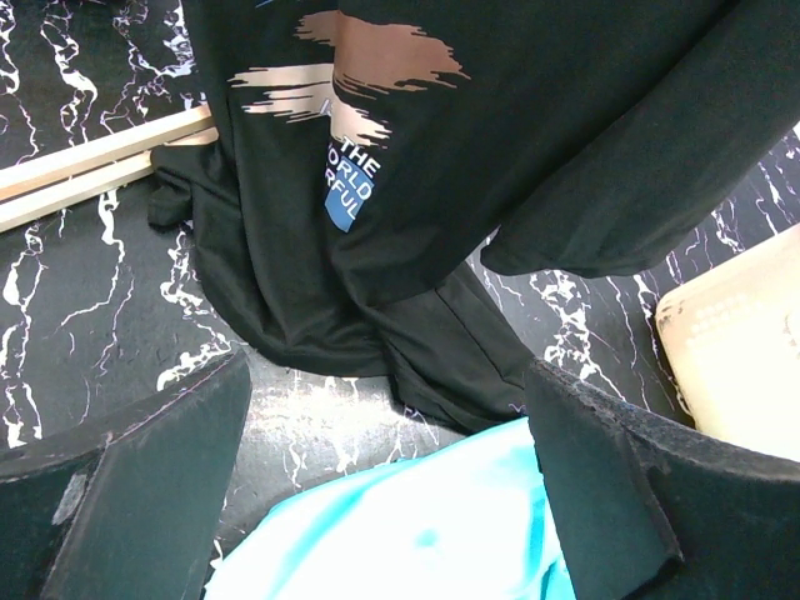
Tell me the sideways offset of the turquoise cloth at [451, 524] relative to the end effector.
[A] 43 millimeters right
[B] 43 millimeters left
A

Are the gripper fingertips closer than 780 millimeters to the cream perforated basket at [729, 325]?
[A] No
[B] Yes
B

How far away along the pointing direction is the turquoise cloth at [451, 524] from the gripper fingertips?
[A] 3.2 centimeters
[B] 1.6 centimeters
B

